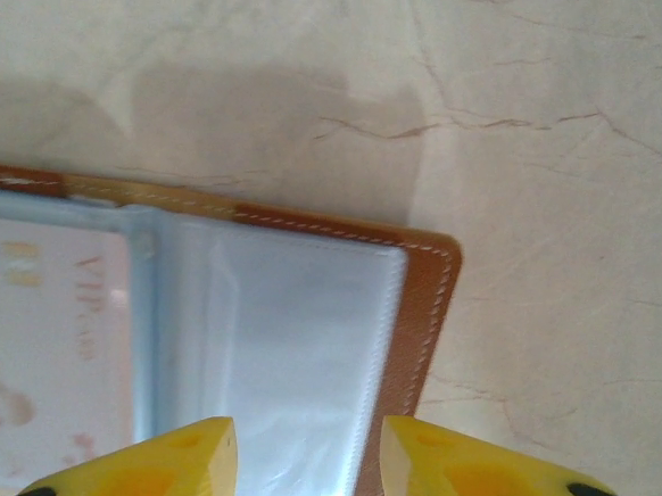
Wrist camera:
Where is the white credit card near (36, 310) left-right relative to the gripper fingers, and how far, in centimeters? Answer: 7.0 centimeters to the left or so.
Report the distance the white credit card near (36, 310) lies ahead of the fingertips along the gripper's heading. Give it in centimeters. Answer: About 3.1 centimeters along the axis.
